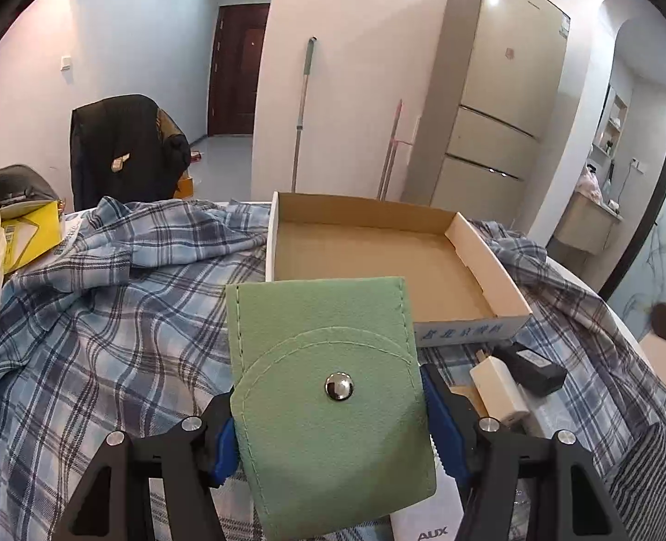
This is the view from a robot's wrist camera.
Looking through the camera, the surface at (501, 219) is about 134 cm away.
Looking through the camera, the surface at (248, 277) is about 26 cm away.
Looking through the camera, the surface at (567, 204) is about 133 cm away.
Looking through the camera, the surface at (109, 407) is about 13 cm away.
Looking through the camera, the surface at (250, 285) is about 9 cm away.
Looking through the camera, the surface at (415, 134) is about 150 cm away.
